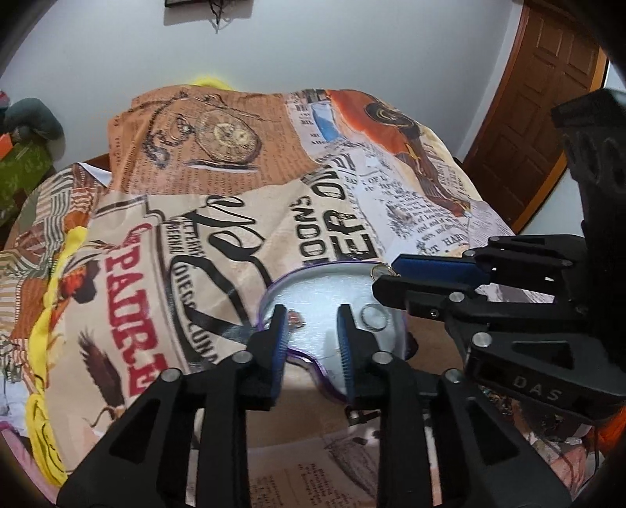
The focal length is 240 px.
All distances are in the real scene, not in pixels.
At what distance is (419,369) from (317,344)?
77 millimetres

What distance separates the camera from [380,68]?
1071mm

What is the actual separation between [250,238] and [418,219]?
177 millimetres

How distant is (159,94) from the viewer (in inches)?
13.59

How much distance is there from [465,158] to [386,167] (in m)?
2.04

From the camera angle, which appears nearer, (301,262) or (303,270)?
(303,270)

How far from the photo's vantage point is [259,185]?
1.192 feet

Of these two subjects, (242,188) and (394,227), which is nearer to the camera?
(394,227)

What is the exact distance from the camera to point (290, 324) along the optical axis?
0.493 ft

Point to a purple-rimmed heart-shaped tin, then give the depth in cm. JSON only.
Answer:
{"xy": [274, 287], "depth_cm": 15.5}

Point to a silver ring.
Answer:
[374,317]

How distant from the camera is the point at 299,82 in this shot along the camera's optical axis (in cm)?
104.9

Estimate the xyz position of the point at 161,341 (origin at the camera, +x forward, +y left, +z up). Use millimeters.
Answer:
(136, 106, -63)

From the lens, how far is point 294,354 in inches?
5.35

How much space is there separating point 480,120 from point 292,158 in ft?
6.67

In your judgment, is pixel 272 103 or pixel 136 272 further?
pixel 272 103

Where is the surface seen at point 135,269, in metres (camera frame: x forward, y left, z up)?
(0.153, 0.143, -0.014)

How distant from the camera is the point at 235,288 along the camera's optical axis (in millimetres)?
171

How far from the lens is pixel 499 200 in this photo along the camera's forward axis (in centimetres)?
150.4

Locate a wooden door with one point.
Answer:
[547, 98]
